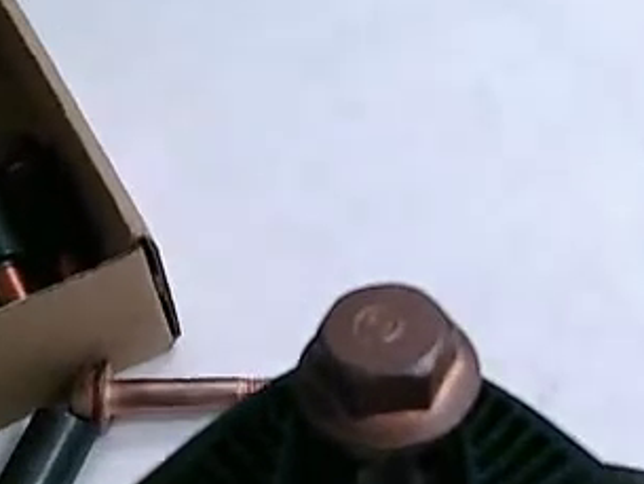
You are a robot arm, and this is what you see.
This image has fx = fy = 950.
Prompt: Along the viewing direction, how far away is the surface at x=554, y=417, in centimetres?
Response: 28.2cm

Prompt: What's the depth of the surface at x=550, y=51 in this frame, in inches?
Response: 15.0in

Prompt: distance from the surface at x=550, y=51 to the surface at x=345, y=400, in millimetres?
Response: 295mm

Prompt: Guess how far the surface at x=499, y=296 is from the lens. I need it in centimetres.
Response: 30.9cm

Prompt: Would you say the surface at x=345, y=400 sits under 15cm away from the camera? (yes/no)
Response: Yes

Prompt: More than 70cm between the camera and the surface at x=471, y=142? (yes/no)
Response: No

